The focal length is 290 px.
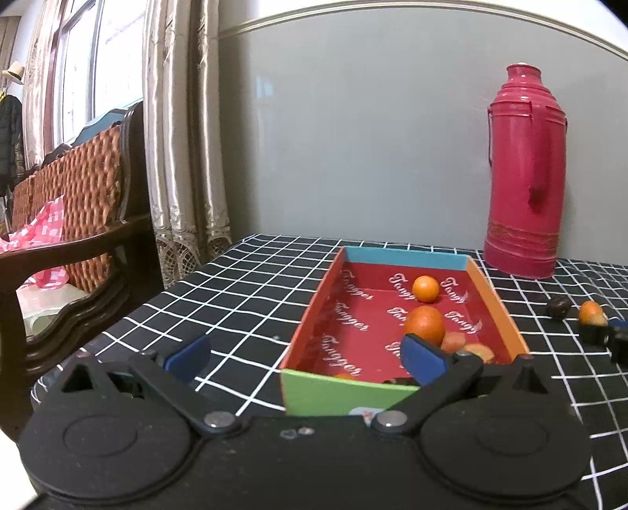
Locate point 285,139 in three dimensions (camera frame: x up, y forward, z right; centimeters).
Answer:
(28.0, 61.0, -5.0)

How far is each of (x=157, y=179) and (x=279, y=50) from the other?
15.90 inches

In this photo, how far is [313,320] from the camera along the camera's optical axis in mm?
235

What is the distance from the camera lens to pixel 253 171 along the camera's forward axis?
2.172 feet

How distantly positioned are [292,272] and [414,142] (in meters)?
0.35

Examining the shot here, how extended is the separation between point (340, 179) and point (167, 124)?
0.40 metres

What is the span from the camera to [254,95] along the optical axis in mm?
596

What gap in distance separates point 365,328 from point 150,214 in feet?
2.05

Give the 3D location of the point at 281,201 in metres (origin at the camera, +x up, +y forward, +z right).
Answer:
(0.148, 0.663, -0.060)

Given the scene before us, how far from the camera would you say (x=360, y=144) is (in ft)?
1.83

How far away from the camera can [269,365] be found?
24.8 cm

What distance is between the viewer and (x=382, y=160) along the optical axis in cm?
55.3

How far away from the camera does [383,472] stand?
0.04 meters

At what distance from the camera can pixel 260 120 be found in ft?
2.01

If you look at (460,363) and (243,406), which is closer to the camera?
(460,363)

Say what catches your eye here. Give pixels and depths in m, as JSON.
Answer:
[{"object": "black checked tablecloth", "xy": [243, 298], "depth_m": 0.373}, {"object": "box", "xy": [499, 302], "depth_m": 0.215}]

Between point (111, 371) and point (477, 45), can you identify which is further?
point (477, 45)

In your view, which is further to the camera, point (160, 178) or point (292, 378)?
point (160, 178)
